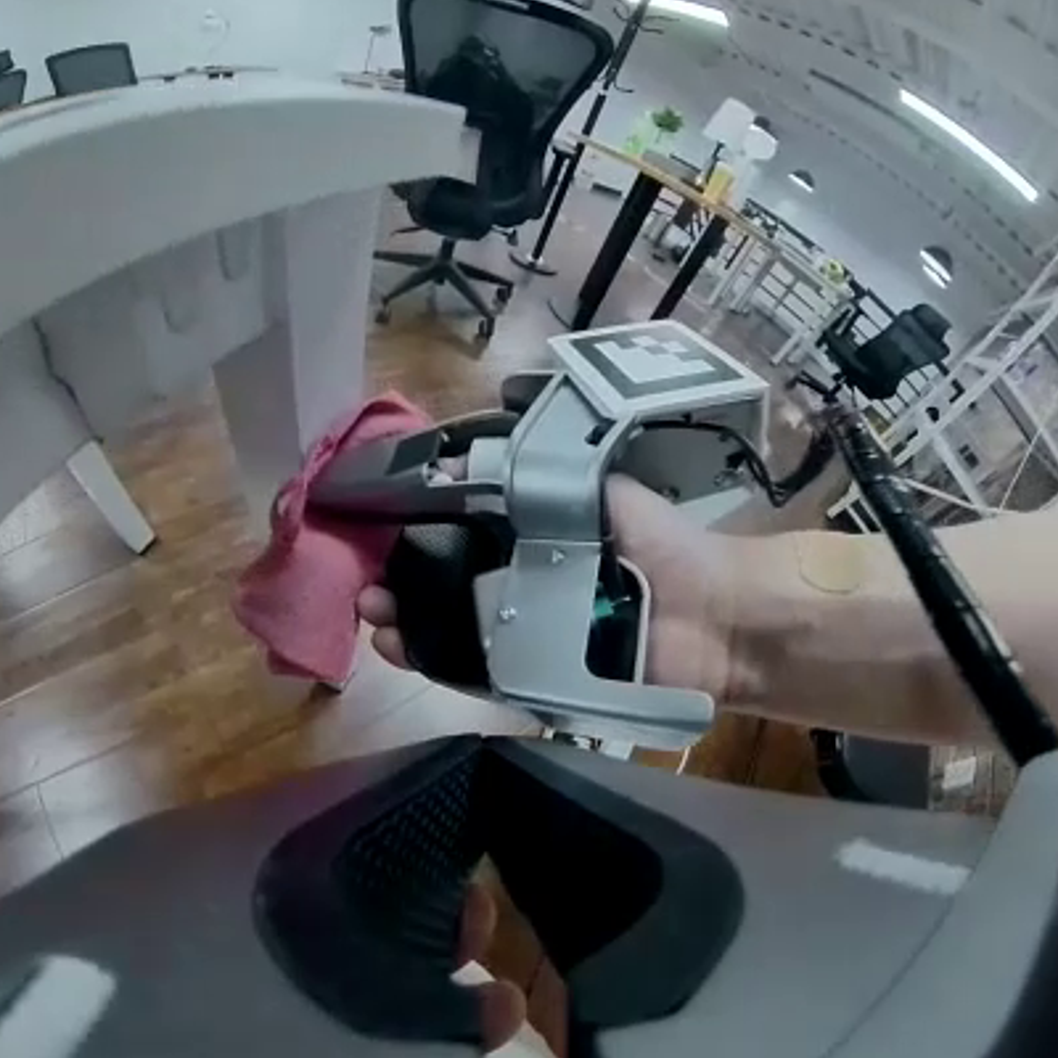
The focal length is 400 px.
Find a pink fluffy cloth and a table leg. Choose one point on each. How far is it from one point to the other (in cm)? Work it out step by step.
Pink fluffy cloth: pixel (294, 599), depth ≈ 15.6 cm
Table leg: pixel (577, 313), depth ≈ 172.3 cm
Offset across the image ≈ 124.7 cm
Depth offset = 172.3 - 15.6 = 156.7 cm
Straight-line distance = sqrt(offset across the image^2 + depth offset^2) = sqrt(124.7^2 + 156.7^2) = 200.3 cm
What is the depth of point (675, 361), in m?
0.129
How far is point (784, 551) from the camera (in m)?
0.115
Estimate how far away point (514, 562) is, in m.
0.119
